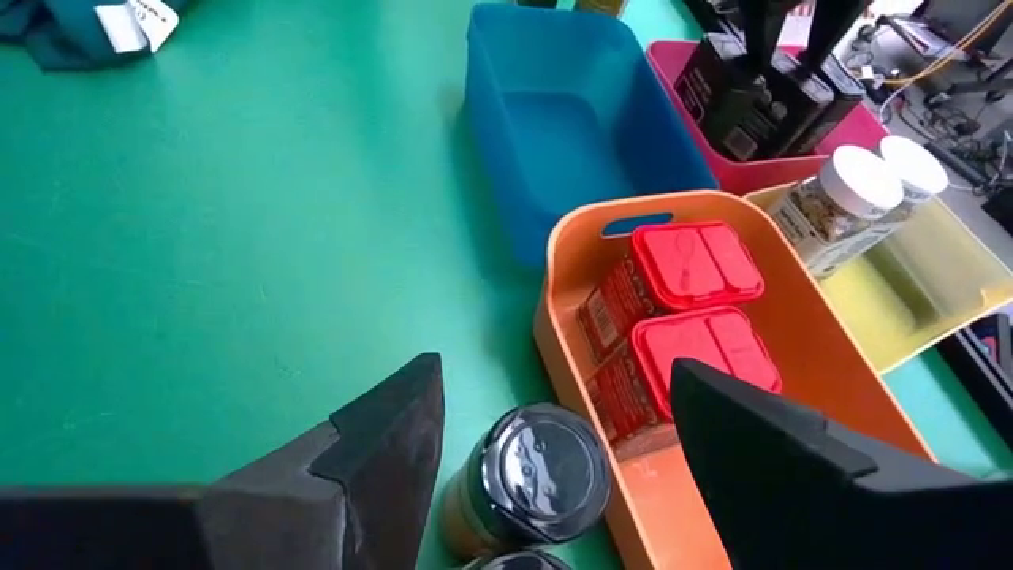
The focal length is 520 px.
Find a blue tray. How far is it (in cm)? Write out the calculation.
Pixel: (581, 136)
Opposite edges: (480, 149), (653, 71)
Size in pixels = sqrt((653 - 480)^2 + (149 - 71)^2) = 190 px
Real size: about 14.0 cm
Depth = focal length * real size / size in pixels = 520 * 14.0 / 190 = 38.3 cm
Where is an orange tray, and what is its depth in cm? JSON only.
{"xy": [656, 515], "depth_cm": 27.1}
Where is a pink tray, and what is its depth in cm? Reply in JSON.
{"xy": [744, 176], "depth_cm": 34.1}
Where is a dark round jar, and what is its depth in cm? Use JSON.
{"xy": [529, 490], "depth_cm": 15.6}
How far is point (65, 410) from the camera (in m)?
0.231
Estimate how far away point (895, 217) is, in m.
0.319
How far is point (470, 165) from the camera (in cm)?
36.8
